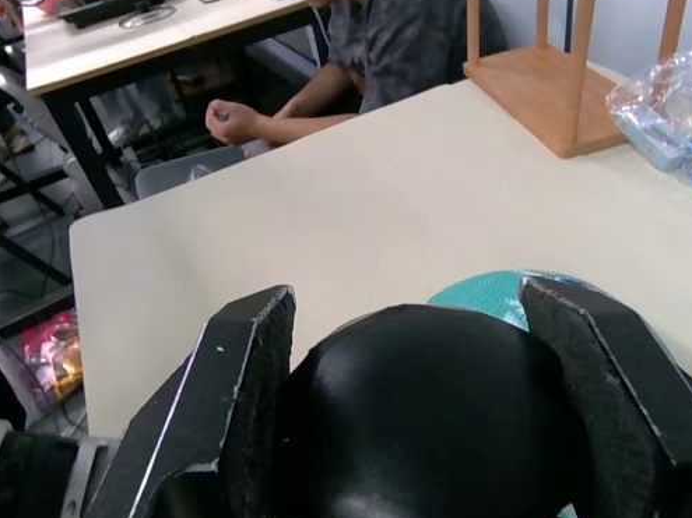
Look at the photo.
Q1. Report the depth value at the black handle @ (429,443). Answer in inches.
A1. 2.7 in

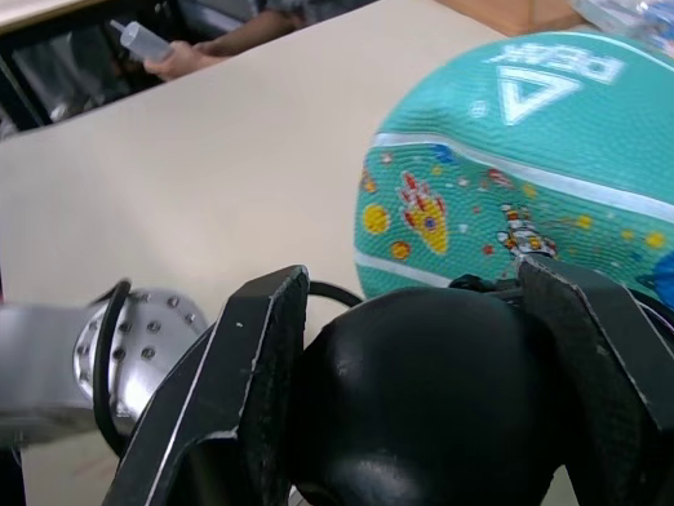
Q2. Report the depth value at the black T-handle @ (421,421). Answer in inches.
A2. 2.7 in

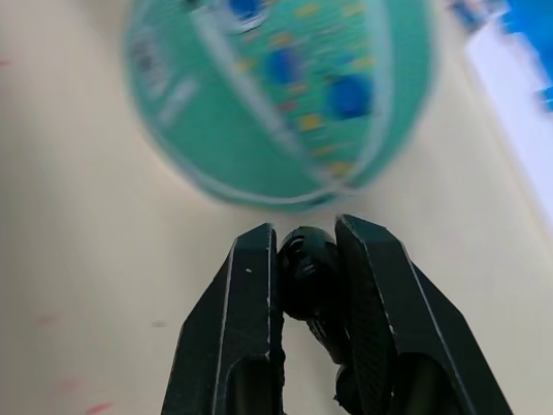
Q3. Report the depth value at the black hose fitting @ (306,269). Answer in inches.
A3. 3.3 in

